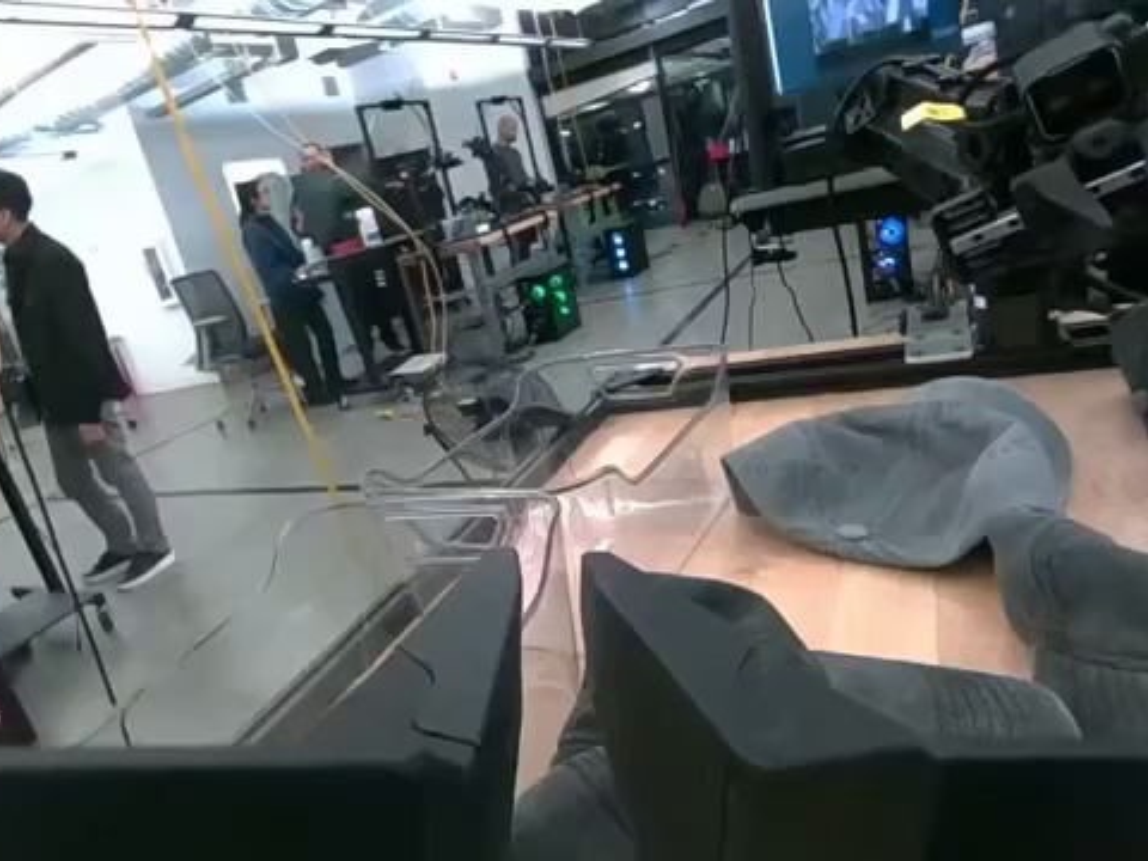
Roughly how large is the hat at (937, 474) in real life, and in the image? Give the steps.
Real size ≈ 19.0 cm
Edges: (770, 523), (1064, 437)
Apparent size = √((1064 − 770)² + (523 − 437)²) = 306 px
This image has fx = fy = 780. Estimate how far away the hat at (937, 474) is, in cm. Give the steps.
Depth = focal length × real size / apparent size = 780 × 19.0 / 306 = 48.4 cm
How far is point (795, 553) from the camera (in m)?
0.49
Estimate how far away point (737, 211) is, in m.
1.22
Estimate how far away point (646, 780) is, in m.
0.08
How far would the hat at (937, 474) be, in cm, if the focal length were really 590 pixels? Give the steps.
Depth = focal length × real size / apparent size = 590 × 19.0 / 306 = 36.6 cm
